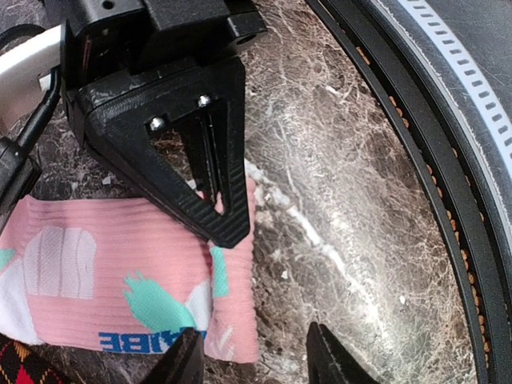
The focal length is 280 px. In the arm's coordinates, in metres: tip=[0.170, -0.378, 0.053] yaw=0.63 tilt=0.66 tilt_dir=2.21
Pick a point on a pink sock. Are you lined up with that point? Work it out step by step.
Pink sock: at (104, 264)
Where the gripper would land, going straight down: (255, 325)
Error right in the image ≈ -0.080 m
Error up in the image ≈ 0.025 m
Image right, in the arm's axes = (cos(yaw), sin(yaw)) = (cos(0.63), sin(0.63)) = (0.808, 0.589)
Image up, in the arm's axes = (-sin(yaw), cos(yaw)) = (-0.589, 0.808)
Move = error right × image right + error up × image up = -0.080 × (0.808, 0.589) + 0.025 × (-0.589, 0.808) = (-0.079, -0.027) m
Target = tip + move = (0.170, -0.378) + (-0.079, -0.027) = (0.091, -0.405) m
Length of the move = √((-0.079)² + (-0.027)²) = 0.083 m
Lined up (within 0.02 m)? 0.083 ≥ 0.02, so no
